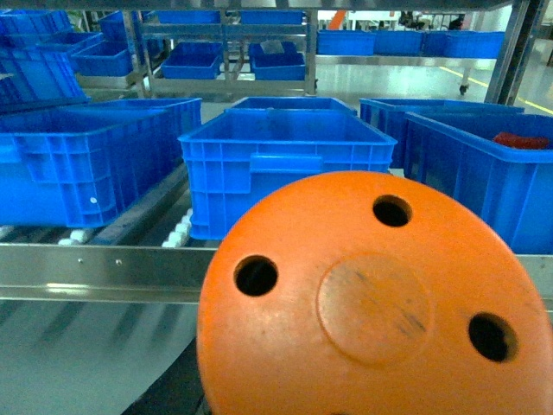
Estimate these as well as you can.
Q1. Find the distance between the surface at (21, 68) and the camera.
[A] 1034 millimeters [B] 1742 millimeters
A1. A

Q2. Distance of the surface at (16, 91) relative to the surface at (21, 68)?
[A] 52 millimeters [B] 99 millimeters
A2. B

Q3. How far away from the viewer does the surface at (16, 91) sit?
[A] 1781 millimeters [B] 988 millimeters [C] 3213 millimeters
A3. B

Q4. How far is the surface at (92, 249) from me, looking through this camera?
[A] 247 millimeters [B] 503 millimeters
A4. B

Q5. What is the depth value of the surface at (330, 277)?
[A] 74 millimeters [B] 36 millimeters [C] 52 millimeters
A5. A

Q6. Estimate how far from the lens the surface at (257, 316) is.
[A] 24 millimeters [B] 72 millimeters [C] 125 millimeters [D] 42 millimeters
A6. B

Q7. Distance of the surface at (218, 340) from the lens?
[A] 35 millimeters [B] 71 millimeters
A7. B

